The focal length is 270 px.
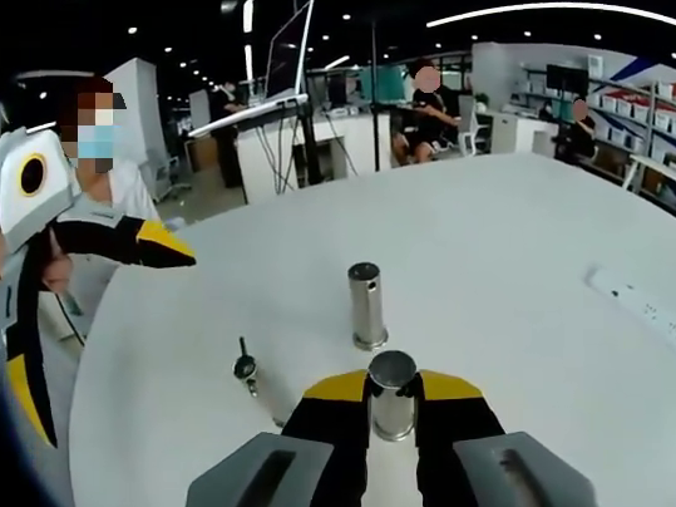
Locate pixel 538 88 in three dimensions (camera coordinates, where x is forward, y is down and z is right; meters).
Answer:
(3.226, -3.231, 3.668)

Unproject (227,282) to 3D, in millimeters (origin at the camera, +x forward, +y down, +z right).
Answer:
(275, 32, -123)

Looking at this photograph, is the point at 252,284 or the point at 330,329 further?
the point at 252,284

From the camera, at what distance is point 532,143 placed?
8.188ft

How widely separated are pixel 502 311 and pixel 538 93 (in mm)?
5694

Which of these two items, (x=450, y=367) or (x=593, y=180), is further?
(x=593, y=180)

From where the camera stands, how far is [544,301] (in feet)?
0.60

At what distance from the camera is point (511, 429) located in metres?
0.11

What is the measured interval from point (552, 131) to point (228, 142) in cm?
432.3

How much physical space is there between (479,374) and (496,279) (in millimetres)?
110

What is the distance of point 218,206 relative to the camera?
8.860ft

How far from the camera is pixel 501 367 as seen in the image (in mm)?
147

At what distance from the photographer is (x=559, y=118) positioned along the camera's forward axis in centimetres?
224.2

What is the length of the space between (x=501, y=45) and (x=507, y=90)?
102.2cm

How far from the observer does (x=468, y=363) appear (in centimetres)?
15.7

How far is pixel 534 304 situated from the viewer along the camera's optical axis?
0.18m

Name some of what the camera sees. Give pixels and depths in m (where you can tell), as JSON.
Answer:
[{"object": "cotter pin", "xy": [247, 368], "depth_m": 0.109}, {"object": "white power strip", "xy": [664, 318]}]

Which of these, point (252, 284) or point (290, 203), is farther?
point (290, 203)
